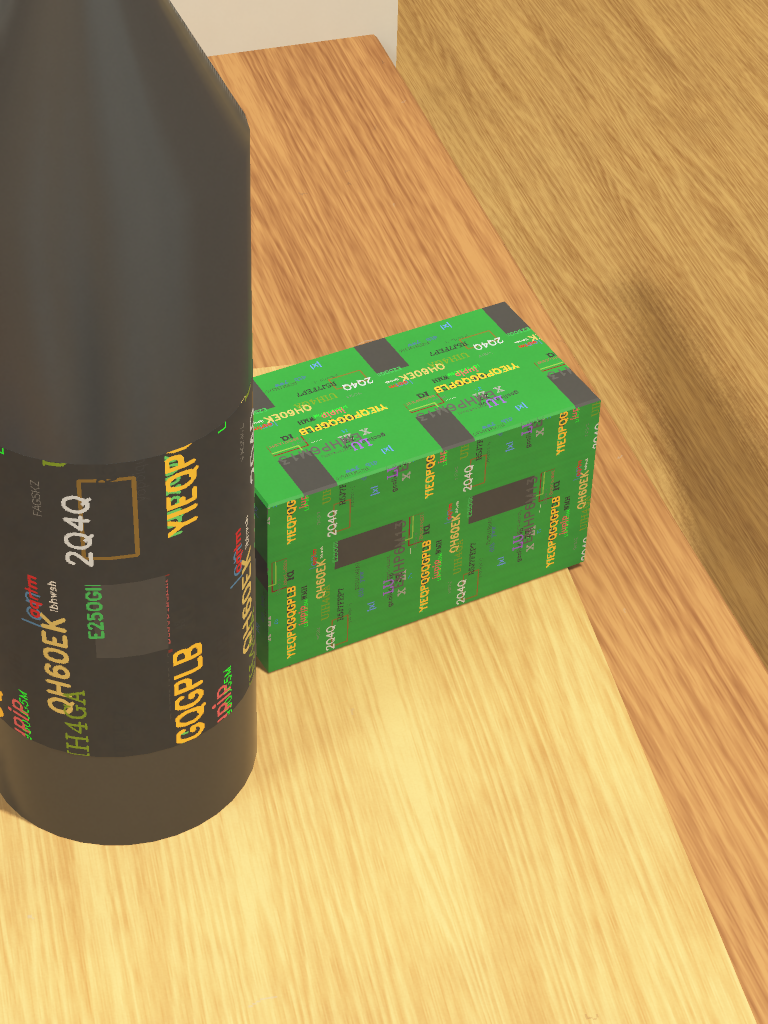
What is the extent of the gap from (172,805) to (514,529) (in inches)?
6.45

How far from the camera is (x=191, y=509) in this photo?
693mm

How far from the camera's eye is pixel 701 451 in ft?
6.84

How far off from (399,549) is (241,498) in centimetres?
12.2

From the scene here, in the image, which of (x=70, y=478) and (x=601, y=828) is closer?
(x=70, y=478)

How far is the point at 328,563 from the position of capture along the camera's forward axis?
2.664 ft

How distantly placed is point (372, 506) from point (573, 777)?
110mm

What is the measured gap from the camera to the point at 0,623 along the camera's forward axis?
0.72 meters

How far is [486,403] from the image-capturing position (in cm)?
82.6

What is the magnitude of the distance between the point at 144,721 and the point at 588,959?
152 millimetres

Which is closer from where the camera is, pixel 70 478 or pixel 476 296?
pixel 70 478

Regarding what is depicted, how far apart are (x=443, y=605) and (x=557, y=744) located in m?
0.07

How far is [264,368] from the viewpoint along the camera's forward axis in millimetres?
961

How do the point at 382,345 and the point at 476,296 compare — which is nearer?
the point at 382,345

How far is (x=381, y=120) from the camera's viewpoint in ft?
3.64

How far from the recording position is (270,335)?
0.98 meters

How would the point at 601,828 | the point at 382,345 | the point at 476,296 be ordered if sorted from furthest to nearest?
the point at 476,296 → the point at 382,345 → the point at 601,828

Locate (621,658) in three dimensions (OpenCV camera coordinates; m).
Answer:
(0.082, 0.051, 0.844)

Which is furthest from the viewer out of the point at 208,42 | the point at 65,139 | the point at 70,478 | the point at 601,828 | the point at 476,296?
the point at 208,42

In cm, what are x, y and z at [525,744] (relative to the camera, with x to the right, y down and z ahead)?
(4.7, 7.7, 80.8)

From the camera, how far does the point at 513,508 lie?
84.1 cm

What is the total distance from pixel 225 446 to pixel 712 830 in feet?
0.70

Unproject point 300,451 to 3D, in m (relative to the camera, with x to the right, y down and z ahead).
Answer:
(-0.027, -0.020, 0.804)
